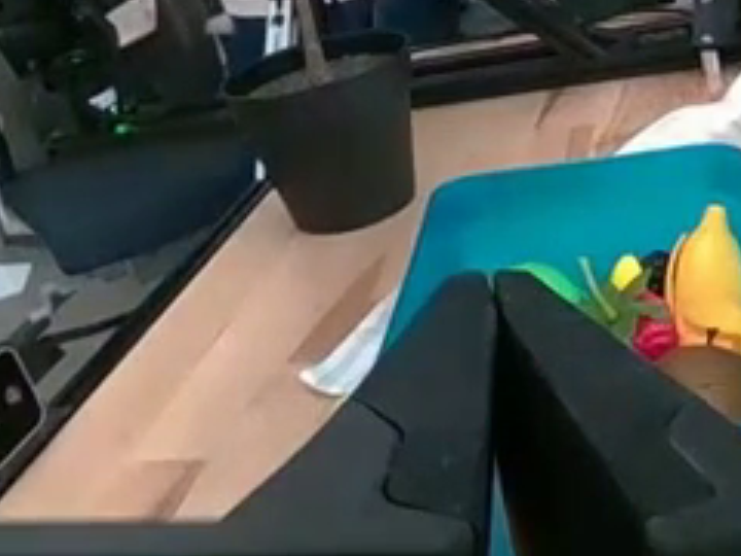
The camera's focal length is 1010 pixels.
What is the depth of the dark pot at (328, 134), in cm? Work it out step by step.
True size ≈ 9.1 cm
Edges: (262, 155), (408, 115)
Size in the image = sqrt((408 - 262)^2 + (155 - 115)^2) = 151 px
Distance = focal length * true size / size in the image = 1010 * 9.1 / 151 = 60.9 cm
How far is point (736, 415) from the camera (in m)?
0.278
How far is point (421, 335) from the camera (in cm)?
8.8
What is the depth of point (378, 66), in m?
0.591
